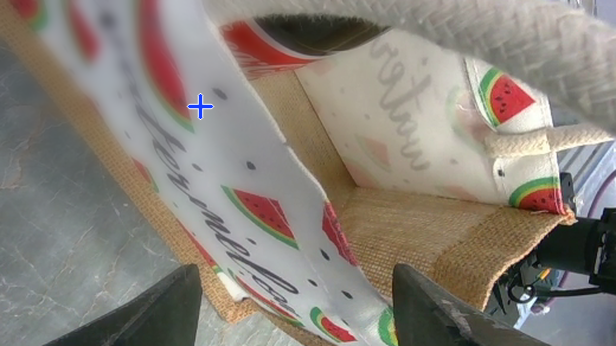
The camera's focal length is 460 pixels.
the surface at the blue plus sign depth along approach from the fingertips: 20 millimetres
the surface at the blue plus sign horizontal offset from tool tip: Left: 24 millimetres
